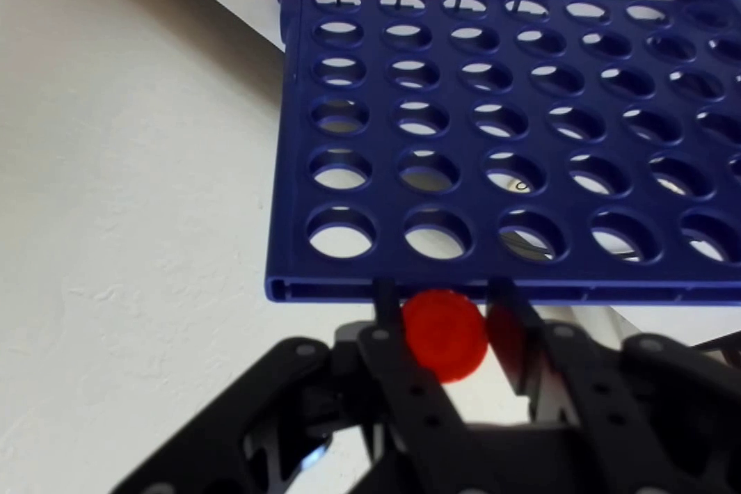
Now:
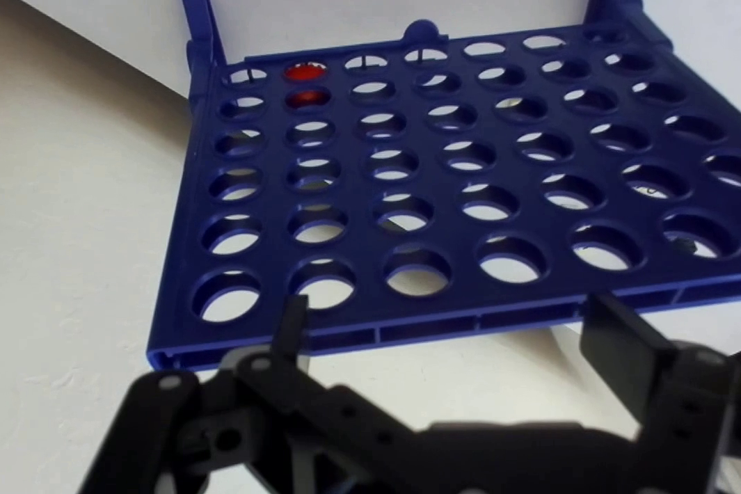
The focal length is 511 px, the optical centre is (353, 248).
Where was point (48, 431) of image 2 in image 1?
[90, 341]
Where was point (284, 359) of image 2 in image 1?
on the gripper
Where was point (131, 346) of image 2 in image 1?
[169, 266]
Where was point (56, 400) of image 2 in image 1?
[98, 313]
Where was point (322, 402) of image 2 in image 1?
on the gripper
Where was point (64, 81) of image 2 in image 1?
out of view
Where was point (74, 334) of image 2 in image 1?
[115, 249]
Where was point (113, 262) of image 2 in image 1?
[154, 180]
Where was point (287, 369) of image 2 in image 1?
on the gripper
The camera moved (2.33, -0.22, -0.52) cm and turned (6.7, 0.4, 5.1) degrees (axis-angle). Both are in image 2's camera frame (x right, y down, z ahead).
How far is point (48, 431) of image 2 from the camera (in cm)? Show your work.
Match in image 1: (90, 341)
Lens distortion: small
Corrected for the turn = (90, 341) rotated by (-6.7, -0.4, -5.1) degrees = (89, 429)
Disparity in x = 89 − 48 = 41 px
Pixels from centre = 89 − 353 = -264 px
Depth = (focal length × move right − pixels from centre × move ahead) ÷ disparity = (511 × 2.33 − (-264) × (-0.52)) ÷ 41 = (1190.63 − 137.28) ÷ 41 = 1053.35 ÷ 41 = 25.7 cm
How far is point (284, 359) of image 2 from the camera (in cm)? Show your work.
Match in image 1: it moves with the camera, so can't triangulate
Depth by eye ≈ 11.7 cm
